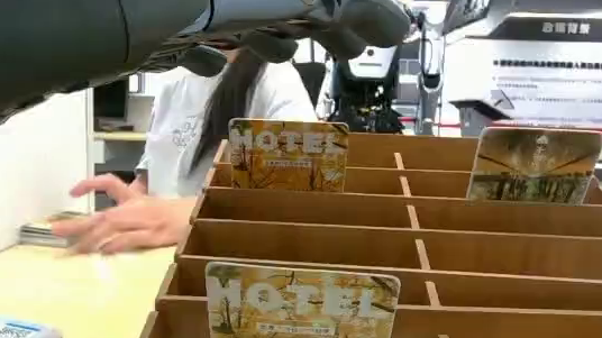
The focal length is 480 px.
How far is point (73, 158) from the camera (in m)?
0.593
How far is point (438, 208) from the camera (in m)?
0.223
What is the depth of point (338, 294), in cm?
13.4
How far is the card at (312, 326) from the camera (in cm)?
14.1
